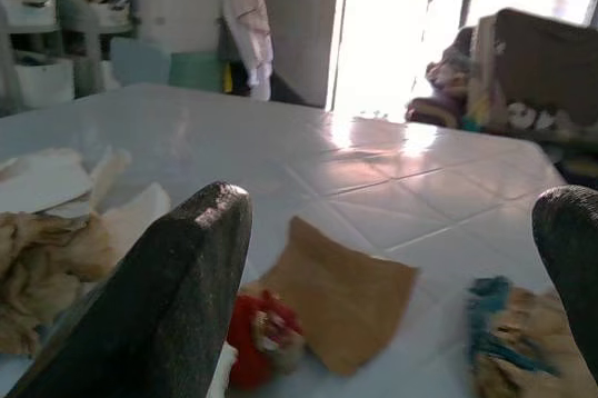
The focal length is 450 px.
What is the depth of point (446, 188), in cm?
55.3
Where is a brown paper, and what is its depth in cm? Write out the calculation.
Position in the image: (349, 297)
Opposite edges: (268, 273), (396, 330)
Size in pixels = √((396 − 268)² + (330 − 273)²) = 140 px
Actual size ≈ 9.1 cm
Depth = focal length × actual size ÷ size in pixels = 450 × 9.1 ÷ 140 = 29.2 cm
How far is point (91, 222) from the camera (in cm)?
28.4
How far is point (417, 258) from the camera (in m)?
0.385
